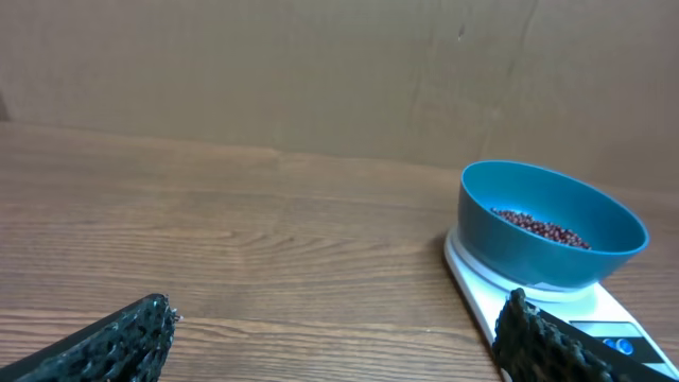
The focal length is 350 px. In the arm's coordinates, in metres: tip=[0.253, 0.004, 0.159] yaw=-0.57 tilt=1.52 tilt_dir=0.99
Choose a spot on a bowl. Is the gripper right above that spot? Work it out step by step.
Bowl: at (541, 255)
Spot straight below the gripper: below the picture
Error right in the picture ≈ 0.181 m
Error up in the picture ≈ 0.157 m
Picture right, in the arm's axes = (cos(yaw), sin(yaw)) = (cos(-0.57), sin(-0.57)) = (0.842, -0.540)
Picture up, in the arm's axes = (-sin(yaw), cos(yaw)) = (0.540, 0.842)
Move = error right × picture right + error up × picture up = 0.181 × (0.842, -0.540) + 0.157 × (0.540, 0.842) = (0.237, 0.034) m
New position = tip + move = (0.253, 0.004) + (0.237, 0.034) = (0.490, 0.038) m
Length of the move = √(0.237² + 0.034²) = 0.239 m
Lined up (within 0.02 m)? 0.239 ≥ 0.02, so no
